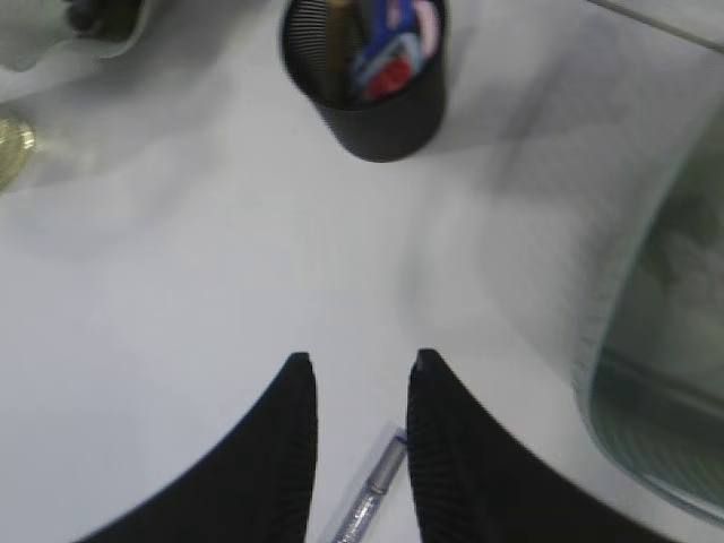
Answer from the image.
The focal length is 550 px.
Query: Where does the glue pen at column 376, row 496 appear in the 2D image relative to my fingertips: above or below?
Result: below
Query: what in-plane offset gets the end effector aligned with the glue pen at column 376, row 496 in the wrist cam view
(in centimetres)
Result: 1.2 to the right, then 19.8 down
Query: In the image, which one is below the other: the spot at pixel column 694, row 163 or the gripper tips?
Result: the gripper tips
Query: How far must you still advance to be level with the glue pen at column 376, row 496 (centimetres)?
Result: 14.2
